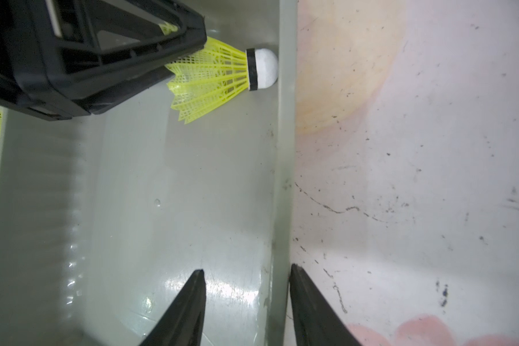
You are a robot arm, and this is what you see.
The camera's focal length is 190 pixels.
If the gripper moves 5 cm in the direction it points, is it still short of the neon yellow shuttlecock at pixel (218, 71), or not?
yep
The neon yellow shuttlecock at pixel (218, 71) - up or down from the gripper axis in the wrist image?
up
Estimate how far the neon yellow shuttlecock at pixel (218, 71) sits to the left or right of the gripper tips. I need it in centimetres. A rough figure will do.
left 2 cm
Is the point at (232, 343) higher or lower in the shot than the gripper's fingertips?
lower
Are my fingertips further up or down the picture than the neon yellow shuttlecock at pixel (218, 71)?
down
